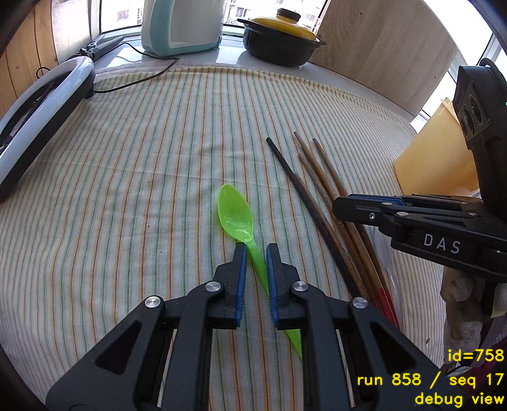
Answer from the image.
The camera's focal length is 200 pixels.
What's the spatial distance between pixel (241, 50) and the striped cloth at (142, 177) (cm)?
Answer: 35.9
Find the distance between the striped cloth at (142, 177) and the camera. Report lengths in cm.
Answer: 13.5
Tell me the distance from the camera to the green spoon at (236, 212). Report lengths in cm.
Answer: 13.7
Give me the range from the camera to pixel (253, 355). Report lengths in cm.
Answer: 9.8
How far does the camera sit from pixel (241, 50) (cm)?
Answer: 32.4
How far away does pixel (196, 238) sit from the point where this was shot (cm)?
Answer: 12.6
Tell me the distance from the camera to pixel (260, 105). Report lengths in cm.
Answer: 21.7
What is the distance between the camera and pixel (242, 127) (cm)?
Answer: 18.9
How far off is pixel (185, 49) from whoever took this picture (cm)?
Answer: 25.7
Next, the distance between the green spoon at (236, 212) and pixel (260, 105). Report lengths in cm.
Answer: 14.8
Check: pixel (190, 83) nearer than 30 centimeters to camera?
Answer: Yes
